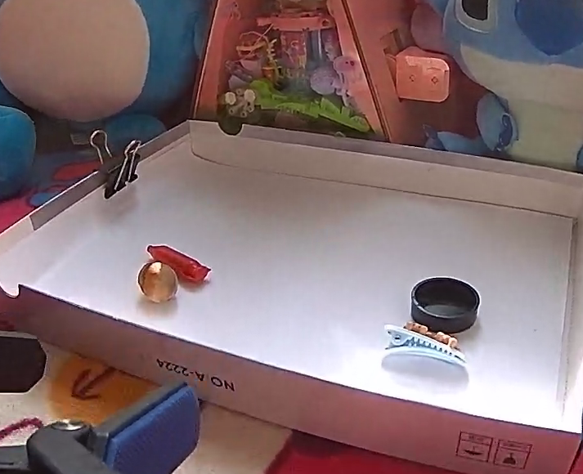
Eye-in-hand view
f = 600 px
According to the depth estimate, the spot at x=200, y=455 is 23cm from the camera.
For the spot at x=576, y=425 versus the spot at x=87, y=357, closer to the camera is the spot at x=576, y=425.
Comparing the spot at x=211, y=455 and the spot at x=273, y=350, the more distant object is the spot at x=273, y=350.
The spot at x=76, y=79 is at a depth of 45cm.
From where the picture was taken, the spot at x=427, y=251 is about 35cm away.
